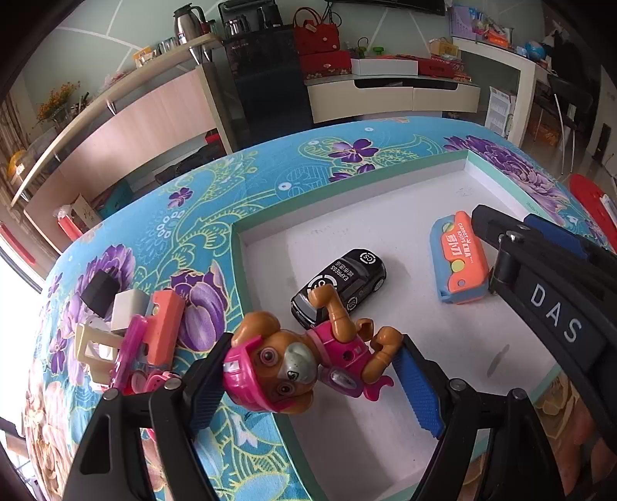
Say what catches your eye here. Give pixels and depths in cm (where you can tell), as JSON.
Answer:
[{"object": "orange-and-blue knife toy", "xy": [461, 262], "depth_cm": 14.5}, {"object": "tray", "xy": [347, 208], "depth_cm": 22.0}, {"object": "black block", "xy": [101, 292]}, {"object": "black car", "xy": [347, 281], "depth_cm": 14.4}, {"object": "brown pup", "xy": [287, 366], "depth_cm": 8.0}]

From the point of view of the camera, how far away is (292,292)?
7.03 inches

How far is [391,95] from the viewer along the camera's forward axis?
101.3 centimetres

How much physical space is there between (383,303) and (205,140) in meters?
1.55

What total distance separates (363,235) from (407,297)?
0.07 meters

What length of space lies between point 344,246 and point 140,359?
0.20 metres

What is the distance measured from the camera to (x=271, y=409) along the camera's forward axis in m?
0.08

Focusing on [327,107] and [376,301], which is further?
[327,107]

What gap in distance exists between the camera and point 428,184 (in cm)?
22.6

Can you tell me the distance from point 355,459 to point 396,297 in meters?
0.11

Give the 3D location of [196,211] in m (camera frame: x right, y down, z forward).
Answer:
(-0.143, -0.074, 0.258)

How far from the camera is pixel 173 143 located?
1.04 meters

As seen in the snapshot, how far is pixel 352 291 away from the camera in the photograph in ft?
0.48

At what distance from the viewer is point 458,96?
41.04 inches

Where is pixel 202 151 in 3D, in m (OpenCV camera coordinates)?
(-0.575, -0.625, 1.020)

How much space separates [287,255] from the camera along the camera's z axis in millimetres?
200

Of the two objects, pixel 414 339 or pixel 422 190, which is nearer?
pixel 414 339

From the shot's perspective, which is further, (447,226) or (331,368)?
(447,226)
